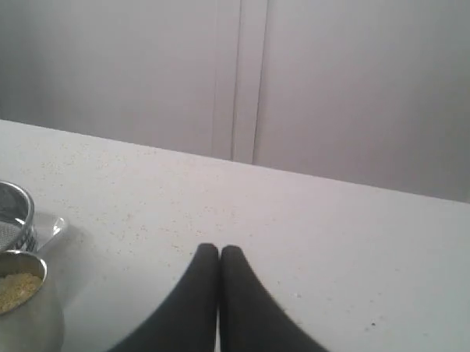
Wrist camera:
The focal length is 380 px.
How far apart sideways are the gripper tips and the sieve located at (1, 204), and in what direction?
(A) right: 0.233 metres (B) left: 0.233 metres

(B) left: 0.233 metres

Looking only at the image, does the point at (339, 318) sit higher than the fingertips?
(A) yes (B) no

(B) no

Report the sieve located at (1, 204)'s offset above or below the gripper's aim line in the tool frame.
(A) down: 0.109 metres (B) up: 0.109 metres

(A) down: 0.109 metres

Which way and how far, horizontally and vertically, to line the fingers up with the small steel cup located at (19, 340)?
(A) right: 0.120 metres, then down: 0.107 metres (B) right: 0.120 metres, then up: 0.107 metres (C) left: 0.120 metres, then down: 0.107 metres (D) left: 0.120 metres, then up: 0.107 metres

(C) left: 0.120 metres, then down: 0.107 metres

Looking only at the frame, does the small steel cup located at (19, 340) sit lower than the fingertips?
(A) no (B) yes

(B) yes

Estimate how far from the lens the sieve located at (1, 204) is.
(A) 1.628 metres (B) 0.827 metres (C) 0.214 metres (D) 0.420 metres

(D) 0.420 metres

